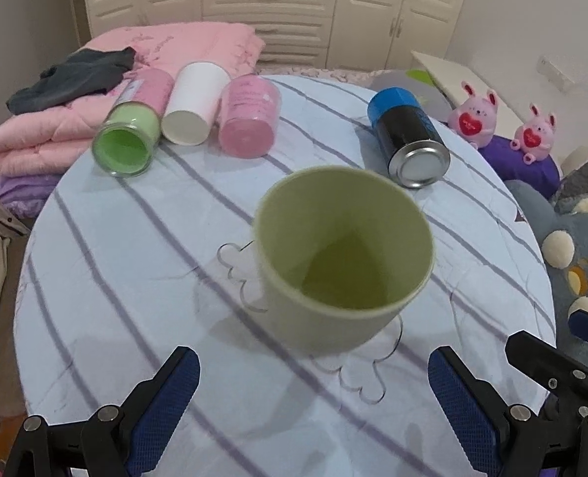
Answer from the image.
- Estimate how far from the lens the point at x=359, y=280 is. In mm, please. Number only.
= 191
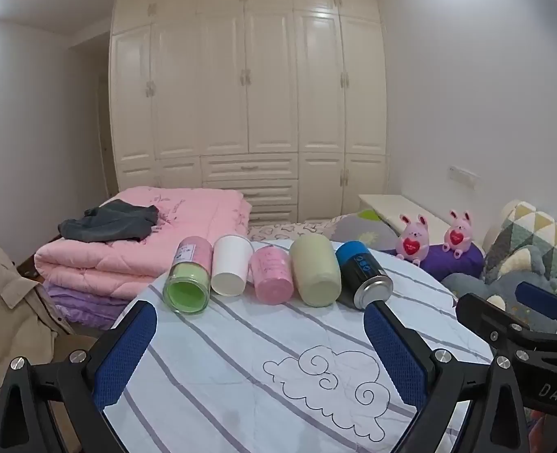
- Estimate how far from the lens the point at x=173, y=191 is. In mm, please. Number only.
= 1467
